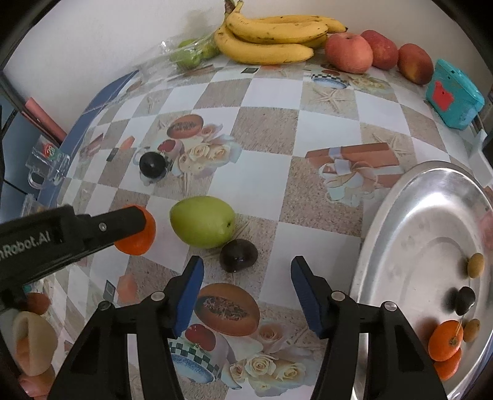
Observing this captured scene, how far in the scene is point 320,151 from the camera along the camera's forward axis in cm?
15.4

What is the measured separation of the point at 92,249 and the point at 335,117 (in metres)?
0.226

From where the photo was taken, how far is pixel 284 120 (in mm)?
173

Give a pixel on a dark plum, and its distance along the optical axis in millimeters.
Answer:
[238,254], 119 millimeters

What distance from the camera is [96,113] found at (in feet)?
1.115

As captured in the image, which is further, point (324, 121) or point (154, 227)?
point (324, 121)

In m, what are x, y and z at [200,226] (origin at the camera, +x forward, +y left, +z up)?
(0.120, 0.029, -0.010)

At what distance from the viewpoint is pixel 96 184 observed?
0.217 meters

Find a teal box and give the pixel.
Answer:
(452, 95)

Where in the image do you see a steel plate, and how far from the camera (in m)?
(400,215), 0.109 m

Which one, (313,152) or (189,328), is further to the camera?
(313,152)

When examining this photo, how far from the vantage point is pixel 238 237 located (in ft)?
0.478

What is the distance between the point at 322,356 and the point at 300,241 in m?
0.092

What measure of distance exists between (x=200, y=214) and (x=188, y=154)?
0.095 meters

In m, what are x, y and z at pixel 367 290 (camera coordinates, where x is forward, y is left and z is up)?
(0.102, -0.084, -0.055)

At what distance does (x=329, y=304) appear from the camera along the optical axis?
0.069m

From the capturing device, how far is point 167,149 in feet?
0.649

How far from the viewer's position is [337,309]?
2.57 inches

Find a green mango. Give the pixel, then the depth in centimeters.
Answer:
(201,222), 11.9 centimeters

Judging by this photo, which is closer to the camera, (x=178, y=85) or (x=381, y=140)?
(x=381, y=140)

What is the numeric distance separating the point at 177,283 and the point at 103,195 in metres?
0.205
